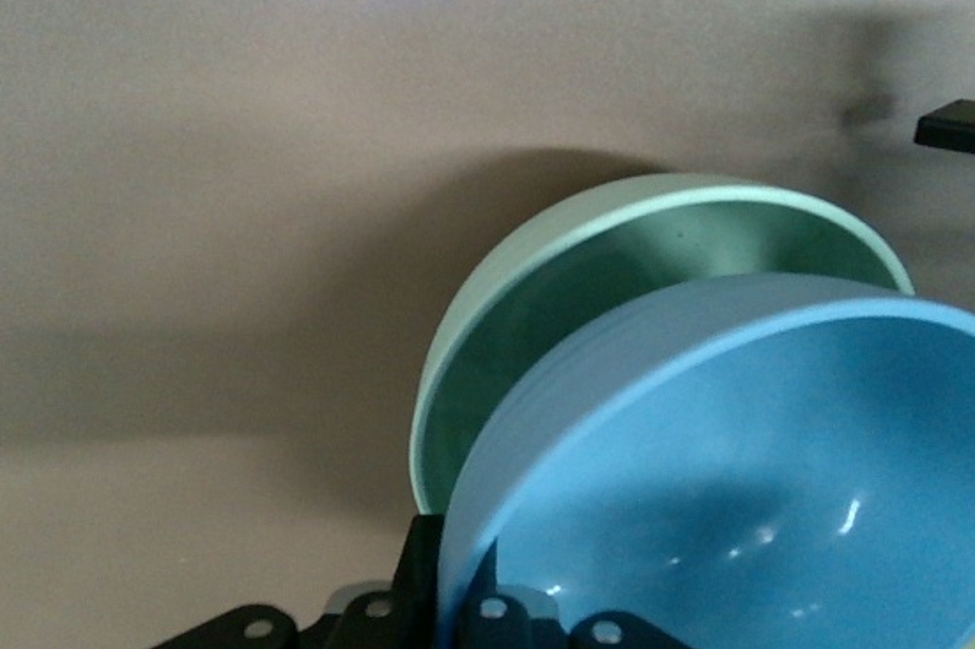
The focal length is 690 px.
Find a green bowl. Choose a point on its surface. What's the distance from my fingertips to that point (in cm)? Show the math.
Where the fingertips would meet: pixel (452, 581), depth: about 16.4 cm
Green bowl: pixel (535, 315), depth: about 19.3 cm
Ahead = object depth - fingertip depth = 19.3 - 16.4 = 2.9 cm
Right of the fingertips: about 2.1 cm
Down from the fingertips: about -6.4 cm
Straight-line distance = sqrt(ahead^2 + right^2 + down^2) = sqrt(2.9^2 + 2.1^2 + (-6.4)^2) = 7.3 cm
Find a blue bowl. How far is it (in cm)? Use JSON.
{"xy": [774, 510], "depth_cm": 18.5}
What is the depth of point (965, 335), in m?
0.132
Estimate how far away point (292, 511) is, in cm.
23.3
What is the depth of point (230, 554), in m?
0.238
